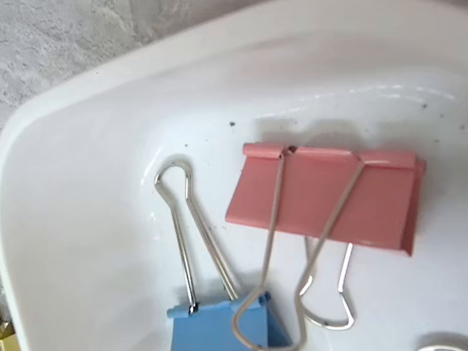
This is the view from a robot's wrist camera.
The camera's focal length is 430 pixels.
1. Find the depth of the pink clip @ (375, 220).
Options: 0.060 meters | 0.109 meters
0.109 meters
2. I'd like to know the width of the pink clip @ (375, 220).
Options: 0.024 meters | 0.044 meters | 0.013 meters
0.024 meters
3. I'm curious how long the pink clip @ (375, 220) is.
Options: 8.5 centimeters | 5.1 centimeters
5.1 centimeters
